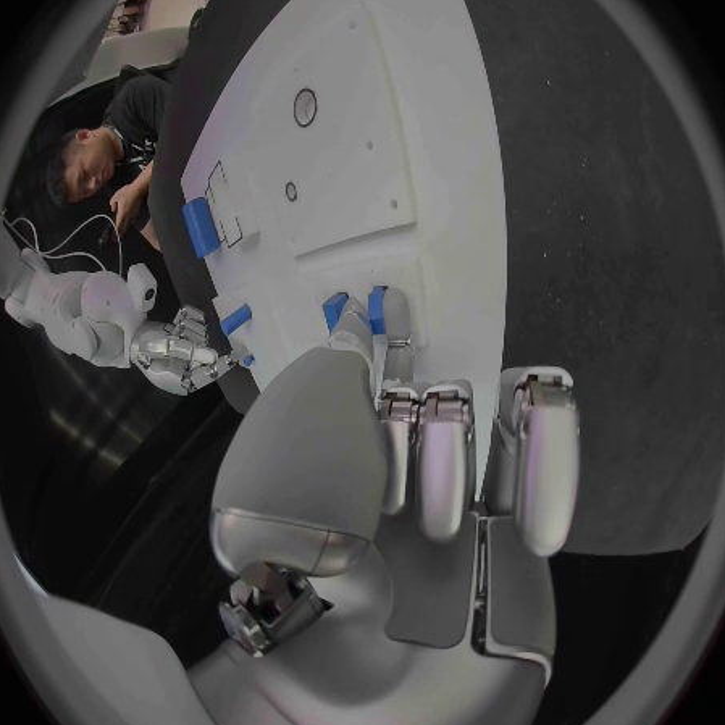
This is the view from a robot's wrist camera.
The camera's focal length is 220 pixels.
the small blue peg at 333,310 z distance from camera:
149 mm
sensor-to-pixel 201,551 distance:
634 mm
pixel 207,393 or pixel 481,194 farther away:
Pixel 207,393
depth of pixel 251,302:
229 mm
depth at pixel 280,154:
129 mm
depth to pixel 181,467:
850 mm
